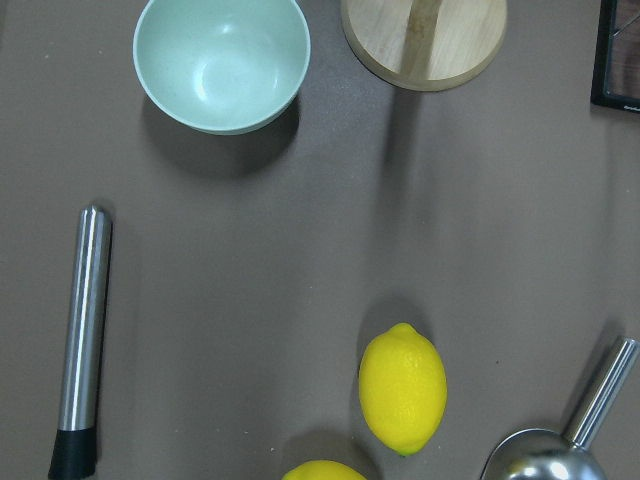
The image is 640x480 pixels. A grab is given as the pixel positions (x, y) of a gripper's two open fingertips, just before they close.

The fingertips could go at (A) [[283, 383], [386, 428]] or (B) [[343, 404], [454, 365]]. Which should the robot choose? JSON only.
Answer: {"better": "B", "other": "finger_hits_object"}

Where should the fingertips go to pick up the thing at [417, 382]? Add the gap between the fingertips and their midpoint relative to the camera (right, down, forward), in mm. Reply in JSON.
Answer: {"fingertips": [[359, 431], [437, 338]], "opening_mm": 90, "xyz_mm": [58, 108, 344]}

